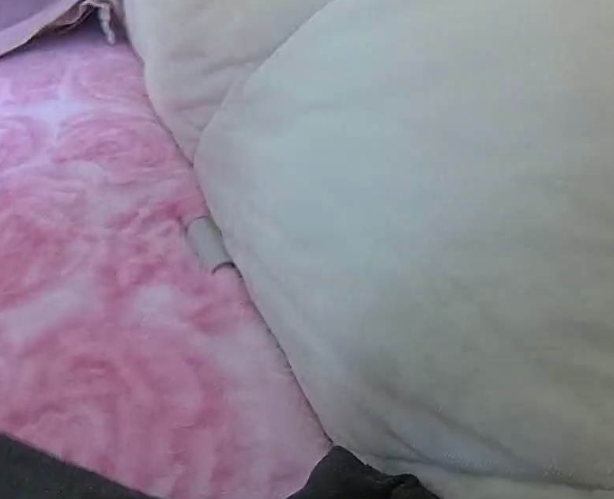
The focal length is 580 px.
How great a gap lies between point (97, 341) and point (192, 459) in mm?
79

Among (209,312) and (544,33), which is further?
(209,312)

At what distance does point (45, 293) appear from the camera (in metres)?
0.28

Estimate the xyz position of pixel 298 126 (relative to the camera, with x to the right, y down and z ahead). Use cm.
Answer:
(-0.3, -5.2, 24.5)

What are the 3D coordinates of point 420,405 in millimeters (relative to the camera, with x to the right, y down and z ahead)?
(36, 48, 176)

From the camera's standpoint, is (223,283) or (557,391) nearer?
(557,391)

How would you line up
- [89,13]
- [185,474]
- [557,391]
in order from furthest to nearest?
1. [89,13]
2. [185,474]
3. [557,391]

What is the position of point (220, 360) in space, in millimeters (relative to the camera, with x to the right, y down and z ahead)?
(-38, 48, 252)

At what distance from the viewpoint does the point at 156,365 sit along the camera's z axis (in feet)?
0.81

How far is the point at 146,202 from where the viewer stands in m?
0.35

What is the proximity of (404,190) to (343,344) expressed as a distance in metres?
0.06

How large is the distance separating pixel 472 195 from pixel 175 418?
5.72 inches

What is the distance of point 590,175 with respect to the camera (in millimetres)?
135

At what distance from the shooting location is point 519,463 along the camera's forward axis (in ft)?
0.48

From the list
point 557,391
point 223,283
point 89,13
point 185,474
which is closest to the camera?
point 557,391

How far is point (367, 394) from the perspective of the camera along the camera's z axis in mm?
198

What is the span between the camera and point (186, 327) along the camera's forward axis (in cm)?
26.6

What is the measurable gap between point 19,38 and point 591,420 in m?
0.66

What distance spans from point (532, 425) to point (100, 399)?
172 millimetres

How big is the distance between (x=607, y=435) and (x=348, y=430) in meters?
0.10

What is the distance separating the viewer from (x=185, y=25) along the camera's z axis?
374 millimetres

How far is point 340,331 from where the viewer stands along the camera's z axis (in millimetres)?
213

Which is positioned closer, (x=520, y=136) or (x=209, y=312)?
(x=520, y=136)
